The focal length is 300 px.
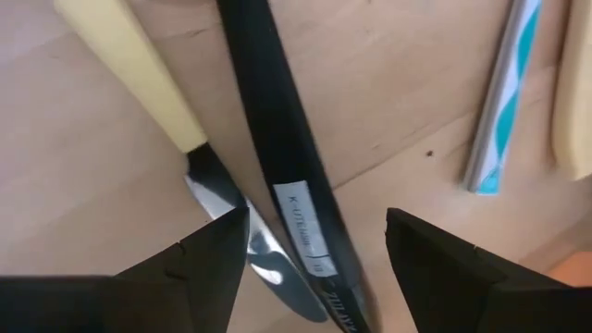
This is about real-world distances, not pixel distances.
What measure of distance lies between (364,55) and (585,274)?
0.214 m

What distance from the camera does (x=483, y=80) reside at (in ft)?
0.454

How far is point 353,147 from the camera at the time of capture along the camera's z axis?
129 mm

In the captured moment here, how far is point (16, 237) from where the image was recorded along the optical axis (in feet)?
0.328

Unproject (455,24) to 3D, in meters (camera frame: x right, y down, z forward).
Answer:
(0.069, -0.061, 0.126)

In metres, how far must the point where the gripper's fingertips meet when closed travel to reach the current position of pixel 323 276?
0.022

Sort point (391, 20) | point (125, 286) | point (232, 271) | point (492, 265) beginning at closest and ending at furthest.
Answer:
point (125, 286)
point (492, 265)
point (232, 271)
point (391, 20)

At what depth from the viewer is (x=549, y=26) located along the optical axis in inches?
5.55

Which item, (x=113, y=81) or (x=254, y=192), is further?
(x=254, y=192)

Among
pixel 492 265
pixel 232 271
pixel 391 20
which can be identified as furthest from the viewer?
pixel 391 20

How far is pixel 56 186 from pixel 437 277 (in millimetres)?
119

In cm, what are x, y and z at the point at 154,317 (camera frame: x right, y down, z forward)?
(-2.2, 2.4, 4.8)

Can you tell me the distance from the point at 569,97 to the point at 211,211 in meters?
0.181

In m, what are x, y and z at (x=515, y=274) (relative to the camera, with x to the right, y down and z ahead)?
(0.046, 0.022, 0.062)

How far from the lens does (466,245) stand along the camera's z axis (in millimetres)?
75

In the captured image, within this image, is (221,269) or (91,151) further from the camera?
(91,151)

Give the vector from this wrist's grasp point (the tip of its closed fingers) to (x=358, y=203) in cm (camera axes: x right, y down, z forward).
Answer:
(1.9, -0.3, 2.9)

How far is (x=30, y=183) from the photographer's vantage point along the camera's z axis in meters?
0.097

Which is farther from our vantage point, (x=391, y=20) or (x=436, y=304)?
(x=391, y=20)

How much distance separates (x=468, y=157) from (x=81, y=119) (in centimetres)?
16.5

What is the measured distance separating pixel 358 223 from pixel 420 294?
6.0cm

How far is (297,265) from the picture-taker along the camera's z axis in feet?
0.433

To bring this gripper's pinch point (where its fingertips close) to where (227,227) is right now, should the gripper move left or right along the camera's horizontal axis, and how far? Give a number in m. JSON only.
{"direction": "left", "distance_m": 0.029}

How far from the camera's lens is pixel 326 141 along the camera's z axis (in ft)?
0.407

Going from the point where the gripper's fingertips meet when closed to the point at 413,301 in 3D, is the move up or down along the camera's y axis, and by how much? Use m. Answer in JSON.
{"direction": "down", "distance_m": 0.019}

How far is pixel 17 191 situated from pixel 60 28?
0.177 feet

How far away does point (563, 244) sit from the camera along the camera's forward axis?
0.197m
